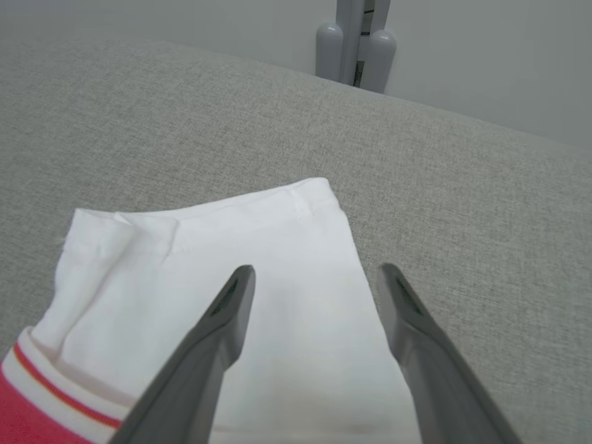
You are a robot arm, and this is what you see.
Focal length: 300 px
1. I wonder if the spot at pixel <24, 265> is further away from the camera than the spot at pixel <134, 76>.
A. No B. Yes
A.
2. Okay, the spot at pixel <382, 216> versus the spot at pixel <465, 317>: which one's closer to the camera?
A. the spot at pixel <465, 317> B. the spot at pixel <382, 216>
A.
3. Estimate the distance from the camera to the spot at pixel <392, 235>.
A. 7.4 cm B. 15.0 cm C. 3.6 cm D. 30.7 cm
B.
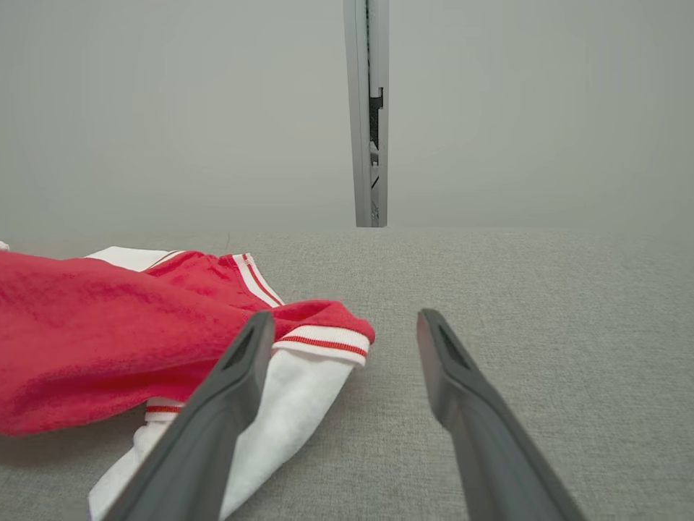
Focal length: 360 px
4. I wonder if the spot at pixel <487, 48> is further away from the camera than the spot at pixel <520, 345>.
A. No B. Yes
B.
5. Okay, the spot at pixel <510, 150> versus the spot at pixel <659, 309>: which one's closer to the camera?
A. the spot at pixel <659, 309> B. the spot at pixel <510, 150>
A.
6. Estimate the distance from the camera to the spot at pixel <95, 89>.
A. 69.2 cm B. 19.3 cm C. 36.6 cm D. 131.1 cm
A.
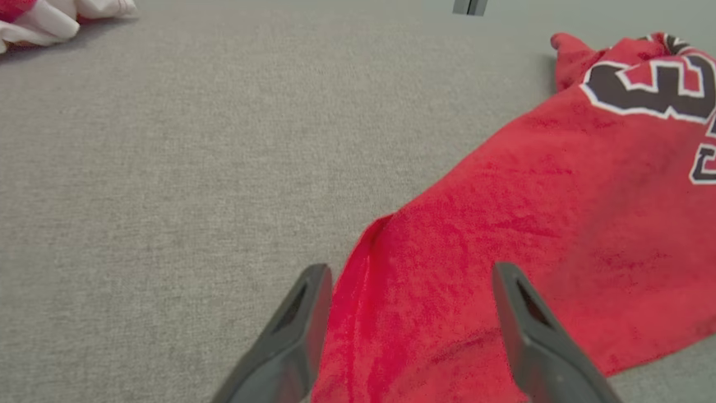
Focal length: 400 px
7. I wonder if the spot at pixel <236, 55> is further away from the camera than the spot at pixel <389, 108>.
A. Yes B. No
A.
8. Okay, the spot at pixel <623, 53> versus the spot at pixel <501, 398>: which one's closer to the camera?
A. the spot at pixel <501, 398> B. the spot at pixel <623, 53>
A.
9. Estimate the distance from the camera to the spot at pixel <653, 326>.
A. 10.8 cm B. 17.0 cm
B.
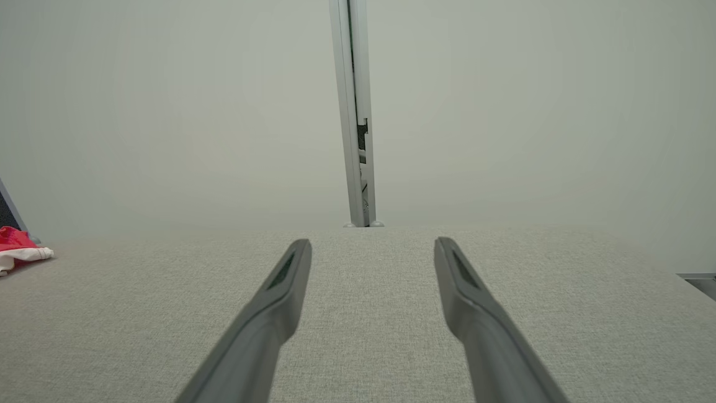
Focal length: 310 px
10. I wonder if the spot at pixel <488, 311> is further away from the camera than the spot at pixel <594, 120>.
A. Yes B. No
B.
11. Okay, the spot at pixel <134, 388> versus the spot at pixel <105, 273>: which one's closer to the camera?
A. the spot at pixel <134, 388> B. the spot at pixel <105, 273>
A.
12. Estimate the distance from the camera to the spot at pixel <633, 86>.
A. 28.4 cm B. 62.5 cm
B.
